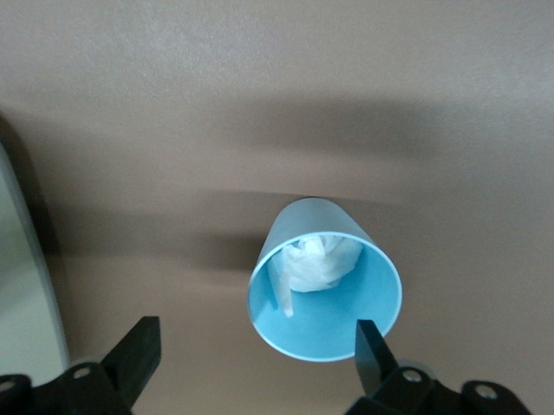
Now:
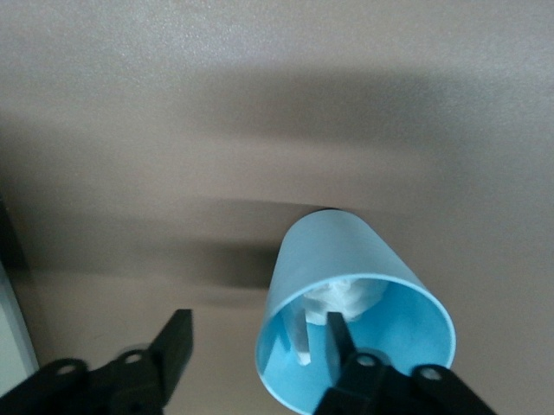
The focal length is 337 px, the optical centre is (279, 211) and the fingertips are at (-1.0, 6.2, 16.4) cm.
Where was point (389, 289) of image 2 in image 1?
[359, 260]
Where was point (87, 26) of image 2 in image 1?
[117, 53]
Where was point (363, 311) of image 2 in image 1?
[339, 277]
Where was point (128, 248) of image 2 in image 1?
[144, 233]
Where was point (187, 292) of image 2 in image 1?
[193, 273]
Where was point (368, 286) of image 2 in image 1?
[341, 257]
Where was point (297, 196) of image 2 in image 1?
[286, 188]
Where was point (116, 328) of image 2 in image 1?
[132, 305]
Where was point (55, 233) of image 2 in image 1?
[84, 220]
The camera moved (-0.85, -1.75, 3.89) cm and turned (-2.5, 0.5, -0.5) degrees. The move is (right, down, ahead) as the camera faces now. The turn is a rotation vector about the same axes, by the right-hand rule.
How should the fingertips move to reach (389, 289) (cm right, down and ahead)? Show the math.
Match in image 1: (359, 260)
Lens distortion: small
Corrected for the turn = (359, 260) rotated by (2.5, -0.5, 0.5) degrees = (355, 246)
Parallax in y = 246 - 289 = -43 px
Pixels from centre = 246 - 211 = 35 px
Depth = (focal length × move down - pixels from centre × move ahead) / parallax = (337 × (-1.75) - 35 × 3.89) / (-43) = (-589.75 - 136.15) / (-43) = -725.9 / (-43) = 16.9 cm
Right of the camera = (x - centre x) × depth / focal length = (389 - 279) × 16.9 / 337 = 5.5 cm
Down from the camera = (y - centre y) × depth / focal length = (289 - 211) × 16.9 / 337 = 3.9 cm
Offset = (right, down, depth) - fingertips = (5.5, 3.9, 16.9) - (-1.0, 6.2, 16.4) = (6.5, -2.3, 0.5) cm
Would closing now pinch that exact spot? no
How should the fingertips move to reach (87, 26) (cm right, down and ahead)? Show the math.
Match in image 1: (117, 53)
Lens distortion: small
Corrected for the turn = (117, 53) rotated by (2.5, -0.5, 0.5) degrees = (111, 32)
Parallax in x = 111 - 87 = 24 px
Pixels from centre = 111 - 279 = -168 px
Depth = (focal length × move right - pixels from centre × move ahead) / parallax = (337 × (-0.85) - (-168) × 3.89) / 24 = (-286.45 - (-653.52)) / 24 = 367.07 / 24 = 15.3 cm
Right of the camera = (x - centre x) × depth / focal length = (87 - 279) × 15.3 / 337 = -8.7 cm
Down from the camera = (y - centre y) × depth / focal length = (26 - 211) × 15.3 / 337 = -8.4 cm
Offset = (right, down, depth) - fingertips = (-8.7, -8.4, 15.3) - (-1.0, 6.2, 16.4) = (-7.7, -14.6, -1.1) cm
Would closing now pinch that exact spot? no
